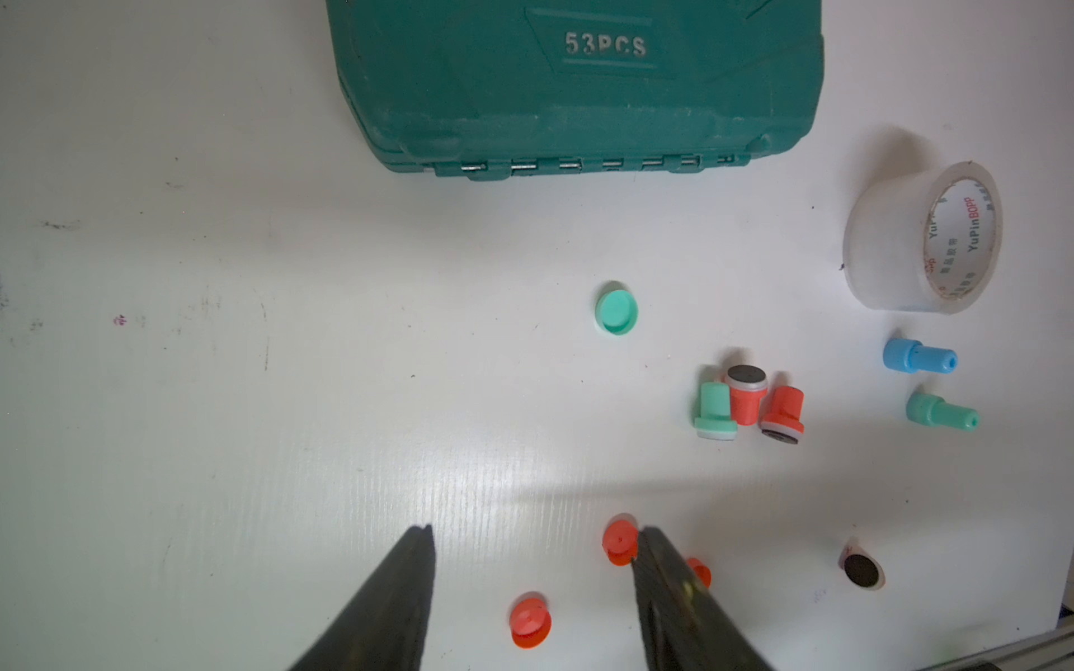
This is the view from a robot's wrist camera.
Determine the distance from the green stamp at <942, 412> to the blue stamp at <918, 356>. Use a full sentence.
The distance from the green stamp at <942, 412> to the blue stamp at <918, 356> is 2.3 in.
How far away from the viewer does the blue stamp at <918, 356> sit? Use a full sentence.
The distance between the lens and the blue stamp at <918, 356> is 11.8 in.
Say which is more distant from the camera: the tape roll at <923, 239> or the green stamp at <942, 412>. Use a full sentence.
Measured from the camera, the farther of the tape roll at <923, 239> and the green stamp at <942, 412> is the green stamp.
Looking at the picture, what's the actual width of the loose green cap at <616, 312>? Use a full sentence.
The loose green cap at <616, 312> measures 1.1 in across.
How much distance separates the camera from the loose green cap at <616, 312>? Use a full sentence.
The camera sees the loose green cap at <616, 312> at a depth of 9.3 in.
